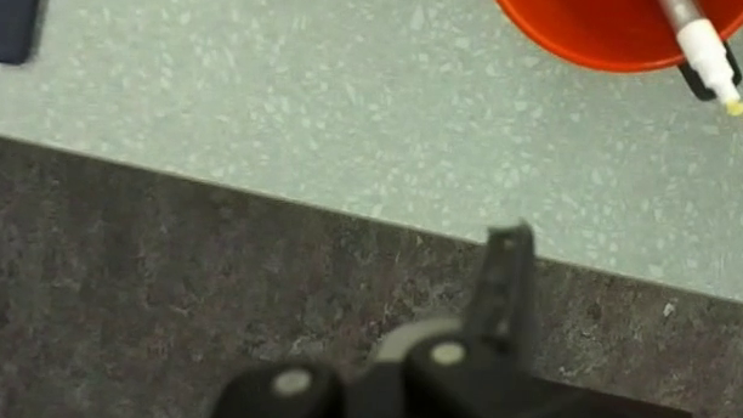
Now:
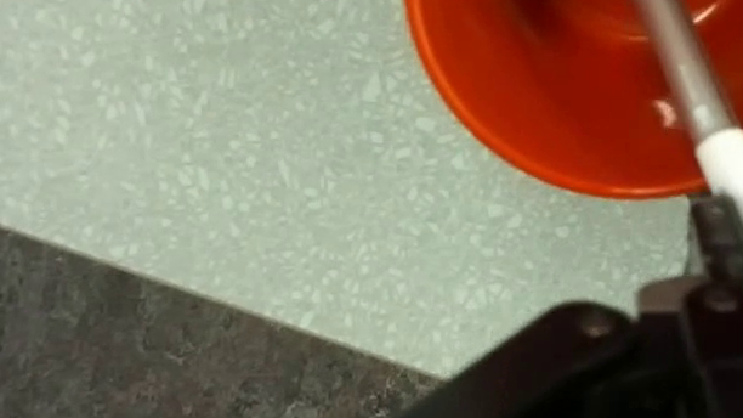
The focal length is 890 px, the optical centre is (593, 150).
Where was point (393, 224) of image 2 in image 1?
[442, 125]
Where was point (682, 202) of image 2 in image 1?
[670, 76]
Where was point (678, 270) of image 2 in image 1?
[666, 137]
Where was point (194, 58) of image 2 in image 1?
[272, 9]
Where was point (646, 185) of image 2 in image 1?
[646, 61]
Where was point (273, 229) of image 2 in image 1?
[345, 140]
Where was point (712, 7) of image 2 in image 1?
out of view
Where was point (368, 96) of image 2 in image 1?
[414, 25]
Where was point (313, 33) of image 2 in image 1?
out of view
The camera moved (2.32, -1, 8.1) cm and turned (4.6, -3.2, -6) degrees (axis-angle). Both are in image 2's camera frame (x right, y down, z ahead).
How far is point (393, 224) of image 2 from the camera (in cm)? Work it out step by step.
Match in image 1: (442, 125)
Lens distortion: small
Without the rotation = (442, 125) rotated by (-4.6, 3.2, 6) degrees = (492, 183)
Shift in x = 492 - 393 = 99 px
Pixels from centre = 492 - 593 = -101 px
Depth = (focal length × move right - pixels from centre × move ahead) / shift = (890 × 2.32 - (-101) × 8.1) / 99 = (2064.8 - (-818.1)) / 99 = 2882.9 / 99 = 29.1 cm
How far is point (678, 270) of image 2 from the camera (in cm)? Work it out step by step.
Match in image 1: (666, 137)
Lens distortion: small
Without the rotation = (666, 137) rotated by (-4.6, 3.2, 6) degrees = (714, 219)
Shift in y = 219 - 270 = -51 px
Pixels from centre = 219 - 150 = 69 px
Depth = (focal length × move down - pixels from centre × move ahead) / shift = (890 × (-1) - 69 × 8.1) / (-51) = (-890 - 558.9) / (-51) = -1448.9 / (-51) = 28.4 cm
